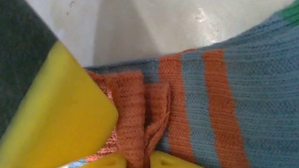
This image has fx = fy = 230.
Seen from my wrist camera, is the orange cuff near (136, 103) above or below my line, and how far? In the gripper frame, the vertical correction needed to align with the orange cuff near (136, 103) is 0.025 meters up.
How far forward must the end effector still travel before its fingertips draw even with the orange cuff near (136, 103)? Counting only the direction the gripper points, the orange cuff near (136, 103) is ahead of the jaw tips by 0.006 meters.
